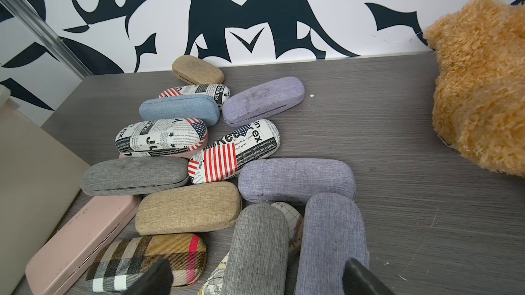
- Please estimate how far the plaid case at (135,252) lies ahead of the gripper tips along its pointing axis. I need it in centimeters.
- 11.3 cm
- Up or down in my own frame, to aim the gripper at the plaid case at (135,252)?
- Down
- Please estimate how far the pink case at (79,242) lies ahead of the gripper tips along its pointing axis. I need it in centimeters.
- 13.7 cm
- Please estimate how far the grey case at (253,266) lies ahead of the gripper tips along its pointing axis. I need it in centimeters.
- 5.8 cm
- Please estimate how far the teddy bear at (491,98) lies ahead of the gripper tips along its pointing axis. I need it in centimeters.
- 9.5 cm
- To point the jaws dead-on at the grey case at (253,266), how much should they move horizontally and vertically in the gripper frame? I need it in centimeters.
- Left: 0.7 cm, down: 8.1 cm
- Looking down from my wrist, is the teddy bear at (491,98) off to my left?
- No
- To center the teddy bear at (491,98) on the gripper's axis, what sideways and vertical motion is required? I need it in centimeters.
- Right: 17.9 cm, up: 5.6 cm
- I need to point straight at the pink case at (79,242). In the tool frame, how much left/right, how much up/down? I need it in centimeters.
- Left: 26.1 cm, down: 14.5 cm
